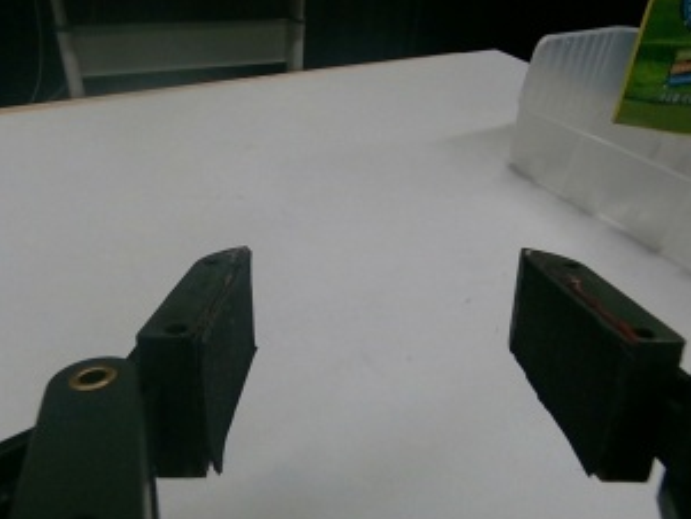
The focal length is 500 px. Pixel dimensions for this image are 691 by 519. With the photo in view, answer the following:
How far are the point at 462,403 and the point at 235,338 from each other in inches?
5.98

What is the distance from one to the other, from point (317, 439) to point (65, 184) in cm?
23.2

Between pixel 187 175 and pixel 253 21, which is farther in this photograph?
pixel 253 21

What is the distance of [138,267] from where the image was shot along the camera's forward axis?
0.257 metres

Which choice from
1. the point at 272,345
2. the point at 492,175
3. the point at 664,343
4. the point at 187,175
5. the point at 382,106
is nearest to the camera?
the point at 664,343

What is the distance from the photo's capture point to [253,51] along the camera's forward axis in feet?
5.632

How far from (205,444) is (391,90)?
468 mm

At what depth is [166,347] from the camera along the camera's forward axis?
6.9 centimetres

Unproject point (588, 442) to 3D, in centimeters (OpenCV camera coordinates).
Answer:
(3.9, 2.9, 7.9)

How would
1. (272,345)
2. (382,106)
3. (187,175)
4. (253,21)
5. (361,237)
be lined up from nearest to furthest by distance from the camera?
1. (272,345)
2. (361,237)
3. (187,175)
4. (382,106)
5. (253,21)

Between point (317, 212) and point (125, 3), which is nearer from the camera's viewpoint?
point (317, 212)

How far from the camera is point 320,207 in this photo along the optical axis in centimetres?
31.8

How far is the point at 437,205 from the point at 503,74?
0.322 metres

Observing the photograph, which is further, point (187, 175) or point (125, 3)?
point (125, 3)

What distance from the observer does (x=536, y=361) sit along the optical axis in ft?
0.316

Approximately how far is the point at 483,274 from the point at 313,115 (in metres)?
0.223

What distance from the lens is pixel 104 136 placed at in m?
0.361

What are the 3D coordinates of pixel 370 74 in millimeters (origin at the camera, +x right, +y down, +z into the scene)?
(27, -196, 528)

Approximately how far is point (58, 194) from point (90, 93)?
4.892 ft

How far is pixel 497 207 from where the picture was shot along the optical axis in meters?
0.342

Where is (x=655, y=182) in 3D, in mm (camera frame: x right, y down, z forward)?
(185, -46, 299)

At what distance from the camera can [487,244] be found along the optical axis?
1.007ft

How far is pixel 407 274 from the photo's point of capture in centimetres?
27.6
